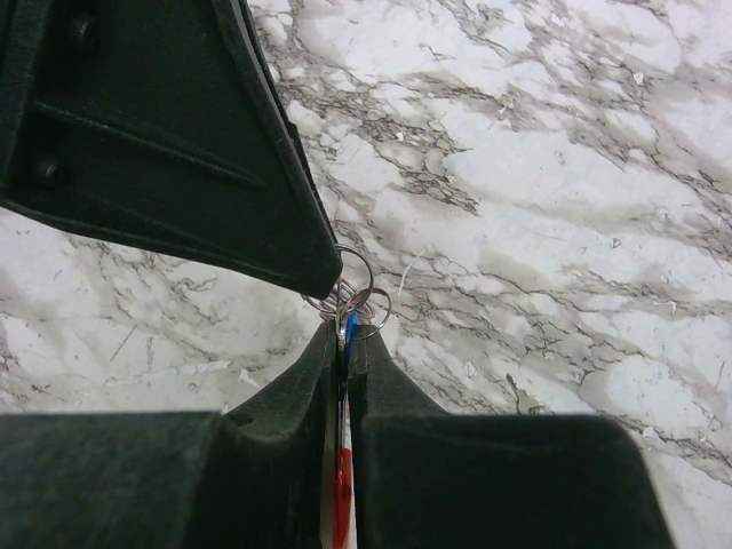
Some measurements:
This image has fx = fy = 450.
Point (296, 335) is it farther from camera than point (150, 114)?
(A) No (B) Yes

(B) Yes

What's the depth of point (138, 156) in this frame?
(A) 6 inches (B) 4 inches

(B) 4 inches

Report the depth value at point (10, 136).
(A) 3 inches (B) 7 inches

(A) 3 inches

